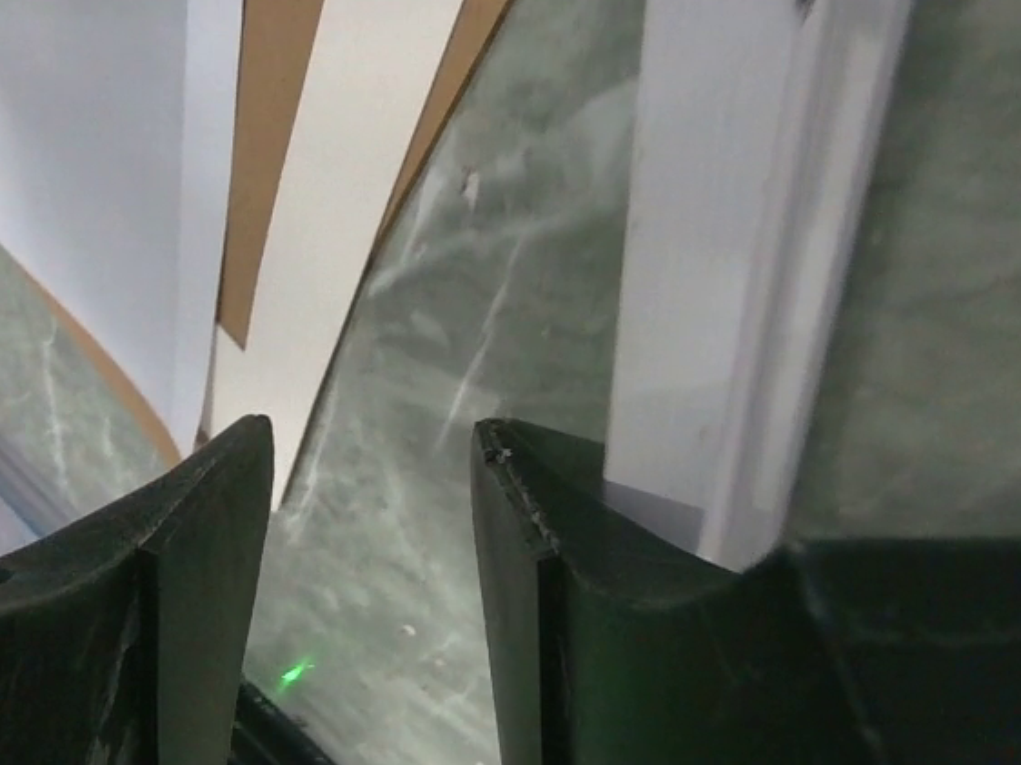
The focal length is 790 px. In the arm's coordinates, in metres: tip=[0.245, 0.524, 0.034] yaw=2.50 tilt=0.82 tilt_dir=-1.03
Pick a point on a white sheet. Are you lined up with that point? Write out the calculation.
White sheet: at (44, 62)
Spot straight below the gripper: (432, 393)
Error right in the picture ≈ -0.134 m
Error up in the picture ≈ 0.042 m
Picture right, in the arm's axes = (cos(yaw), sin(yaw)) = (cos(2.50), sin(2.50)) = (-0.801, 0.598)
Picture up, in the arm's axes = (-sin(yaw), cos(yaw)) = (-0.598, -0.801)
Move = error right × picture right + error up × picture up = -0.134 × (-0.801, 0.598) + 0.042 × (-0.598, -0.801) = (0.082, -0.114) m
Goal = tip + move = (0.245, 0.524) + (0.082, -0.114) = (0.327, 0.410) m
Length of the move = √(0.082² + (-0.114)²) = 0.140 m
Lined up (within 0.02 m)? 0.140 ≥ 0.02, so no
